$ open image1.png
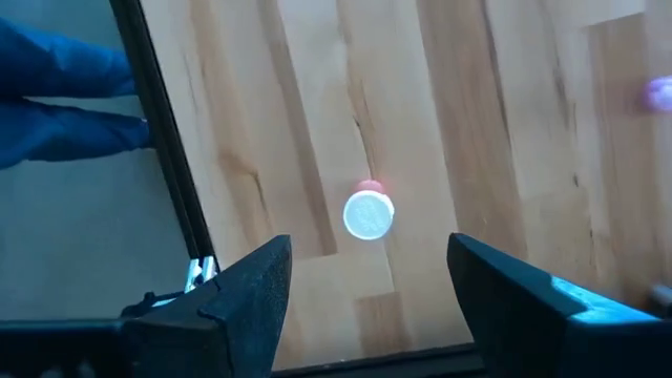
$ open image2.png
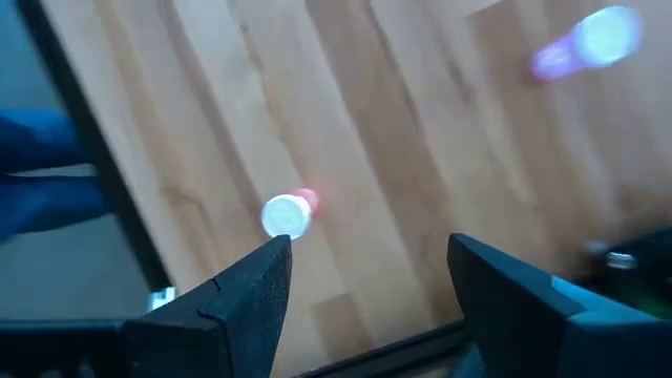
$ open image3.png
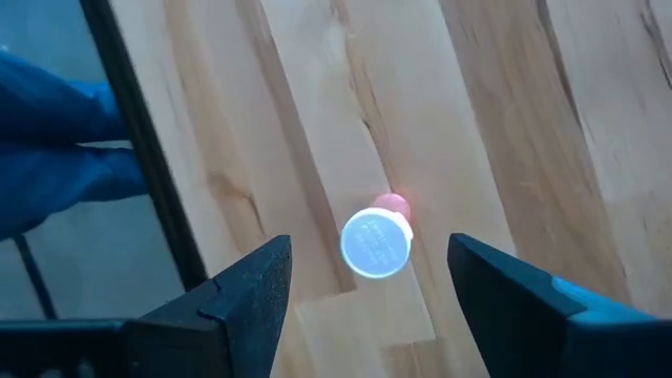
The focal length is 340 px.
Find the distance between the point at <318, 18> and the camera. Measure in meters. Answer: 0.183 m
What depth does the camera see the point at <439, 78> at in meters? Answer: 0.173 m
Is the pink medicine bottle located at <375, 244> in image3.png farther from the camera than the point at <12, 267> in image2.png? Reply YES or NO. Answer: NO
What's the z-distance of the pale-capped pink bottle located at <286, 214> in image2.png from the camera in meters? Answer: 0.195 m
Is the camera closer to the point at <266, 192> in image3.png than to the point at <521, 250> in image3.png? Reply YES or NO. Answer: NO
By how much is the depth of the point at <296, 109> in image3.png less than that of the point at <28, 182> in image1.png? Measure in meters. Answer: 1.020 m
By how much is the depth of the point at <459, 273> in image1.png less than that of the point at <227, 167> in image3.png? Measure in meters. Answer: 0.113 m
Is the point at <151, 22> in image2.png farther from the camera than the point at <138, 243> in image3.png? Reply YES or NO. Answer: NO
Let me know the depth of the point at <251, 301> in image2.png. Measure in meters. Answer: 0.070 m
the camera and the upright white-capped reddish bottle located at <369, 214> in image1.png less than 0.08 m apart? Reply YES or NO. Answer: NO
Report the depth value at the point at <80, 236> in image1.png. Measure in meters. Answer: 1.235 m
